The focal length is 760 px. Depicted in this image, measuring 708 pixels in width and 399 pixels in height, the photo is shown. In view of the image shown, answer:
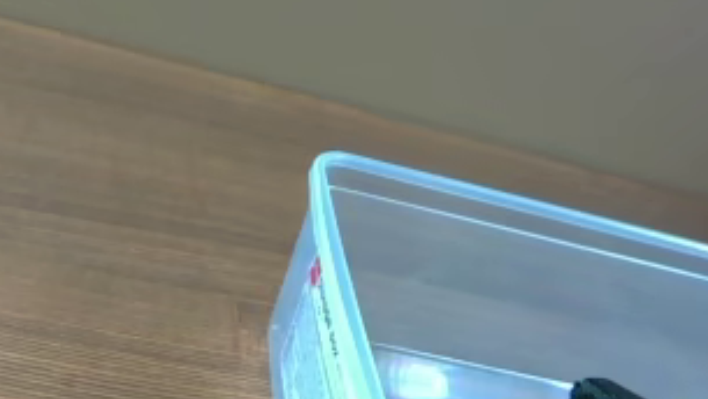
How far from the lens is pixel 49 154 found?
0.423 meters

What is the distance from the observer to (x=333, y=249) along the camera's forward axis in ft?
0.910

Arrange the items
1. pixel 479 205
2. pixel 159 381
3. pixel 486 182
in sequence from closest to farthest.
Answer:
pixel 159 381
pixel 479 205
pixel 486 182

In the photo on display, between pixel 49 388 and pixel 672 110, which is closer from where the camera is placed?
pixel 49 388

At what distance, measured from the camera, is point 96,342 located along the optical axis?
1.064 ft

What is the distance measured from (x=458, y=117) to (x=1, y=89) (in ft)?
1.260

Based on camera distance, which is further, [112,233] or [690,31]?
[690,31]

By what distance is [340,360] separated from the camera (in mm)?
253

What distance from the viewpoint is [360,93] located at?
2.118 ft

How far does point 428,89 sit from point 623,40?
161 millimetres

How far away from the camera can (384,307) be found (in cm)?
38.8

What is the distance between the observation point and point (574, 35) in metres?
0.649

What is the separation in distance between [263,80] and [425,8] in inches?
5.58

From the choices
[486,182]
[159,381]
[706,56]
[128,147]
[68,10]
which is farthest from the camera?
[706,56]

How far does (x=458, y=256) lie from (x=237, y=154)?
19.0cm

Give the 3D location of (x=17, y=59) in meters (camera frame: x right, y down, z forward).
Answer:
(-0.239, -0.100, 0.501)

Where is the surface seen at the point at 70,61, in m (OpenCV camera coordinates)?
(-0.209, -0.102, 0.529)

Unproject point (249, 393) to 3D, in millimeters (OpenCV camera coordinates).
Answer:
(-47, 86, 339)

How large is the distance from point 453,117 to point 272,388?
0.385m

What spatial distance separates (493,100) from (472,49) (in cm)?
5.5

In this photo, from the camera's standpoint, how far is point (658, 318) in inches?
16.57

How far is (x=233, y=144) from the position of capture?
0.519 meters

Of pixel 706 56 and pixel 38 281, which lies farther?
pixel 706 56
